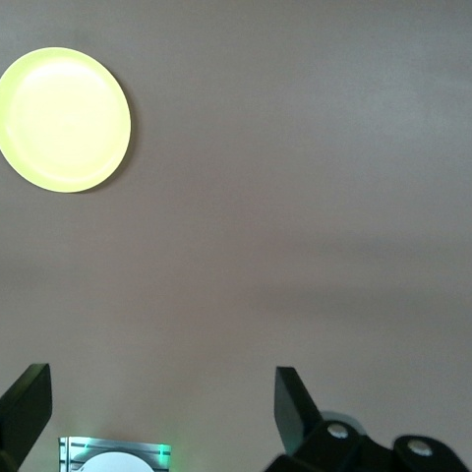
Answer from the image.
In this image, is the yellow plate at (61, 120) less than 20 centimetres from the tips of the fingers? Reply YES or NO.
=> NO.
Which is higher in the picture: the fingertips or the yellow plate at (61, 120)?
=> The yellow plate at (61, 120).
